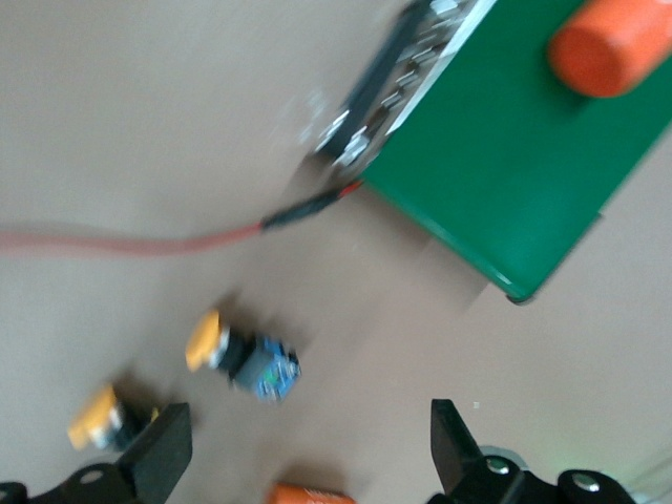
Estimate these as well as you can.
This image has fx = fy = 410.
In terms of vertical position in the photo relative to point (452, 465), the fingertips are further up.
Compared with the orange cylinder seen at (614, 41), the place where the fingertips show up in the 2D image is lower.
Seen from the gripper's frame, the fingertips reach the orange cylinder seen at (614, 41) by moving 15.4cm right, 17.0cm up and 6.3cm forward.
